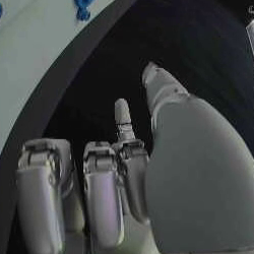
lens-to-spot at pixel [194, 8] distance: 118.0 cm
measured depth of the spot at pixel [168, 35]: 91.9 cm
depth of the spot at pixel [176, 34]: 94.9 cm
